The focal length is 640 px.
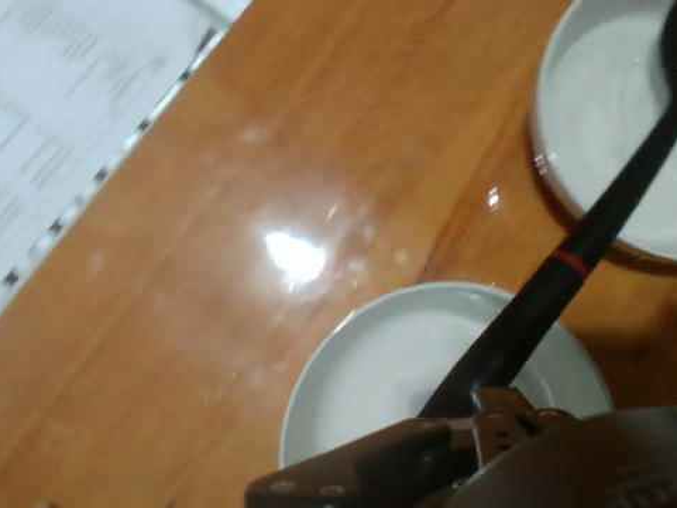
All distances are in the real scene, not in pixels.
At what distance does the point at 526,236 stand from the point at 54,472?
0.348 m

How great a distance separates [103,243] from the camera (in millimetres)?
439

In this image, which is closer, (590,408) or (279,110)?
(590,408)

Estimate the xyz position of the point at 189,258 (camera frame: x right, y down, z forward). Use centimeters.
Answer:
(-9.9, 0.3, 43.5)

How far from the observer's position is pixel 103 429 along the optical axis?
43.2cm

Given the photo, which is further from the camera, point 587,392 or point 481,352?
point 587,392

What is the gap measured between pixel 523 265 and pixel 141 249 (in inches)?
10.10

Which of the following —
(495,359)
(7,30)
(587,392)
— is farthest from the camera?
(7,30)

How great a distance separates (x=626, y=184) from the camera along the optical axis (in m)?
0.337

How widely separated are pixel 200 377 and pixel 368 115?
20.9 cm

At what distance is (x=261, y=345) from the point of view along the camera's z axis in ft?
1.409

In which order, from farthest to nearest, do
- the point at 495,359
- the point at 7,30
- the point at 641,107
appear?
the point at 7,30, the point at 641,107, the point at 495,359

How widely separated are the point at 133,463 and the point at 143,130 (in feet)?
0.723

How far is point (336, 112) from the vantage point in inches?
17.21

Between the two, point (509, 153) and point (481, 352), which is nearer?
point (481, 352)

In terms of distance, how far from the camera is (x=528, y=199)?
426 mm

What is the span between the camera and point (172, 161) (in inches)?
17.34

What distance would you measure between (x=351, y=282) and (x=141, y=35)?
22.1 centimetres

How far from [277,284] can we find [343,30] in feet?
0.590

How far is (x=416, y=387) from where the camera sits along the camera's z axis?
40.9 cm

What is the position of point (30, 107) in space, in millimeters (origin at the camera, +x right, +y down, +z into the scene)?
(-206, -98, 448)

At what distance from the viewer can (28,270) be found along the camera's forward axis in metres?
0.441

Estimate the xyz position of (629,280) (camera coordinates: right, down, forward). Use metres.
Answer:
(0.197, 0.018, 0.418)
